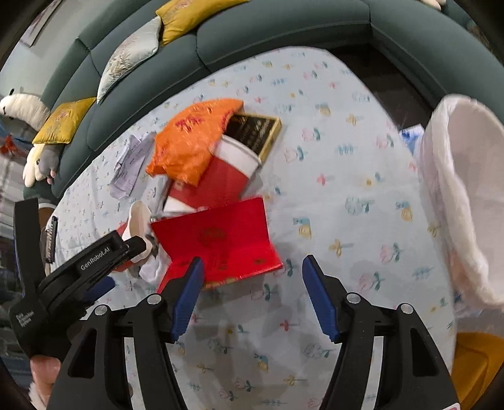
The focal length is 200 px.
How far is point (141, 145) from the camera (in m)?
0.26
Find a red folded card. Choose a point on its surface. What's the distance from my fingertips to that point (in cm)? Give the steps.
Where the fingertips would meet: at (255, 265), depth ≈ 12.9 cm
Red folded card: at (227, 240), depth ≈ 15.2 cm
Forward = object depth - fingertip depth = 15.2 - 12.9 = 2.3 cm
Right of the fingertips ≈ -2.2 cm
Down from the fingertips ≈ -1.4 cm
Total distance = sqrt(forward^2 + right^2 + down^2) = sqrt(2.3^2 + (-2.2)^2 + (-1.4)^2) = 3.5 cm
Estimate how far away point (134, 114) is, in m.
0.63
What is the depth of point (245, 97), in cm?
23.1
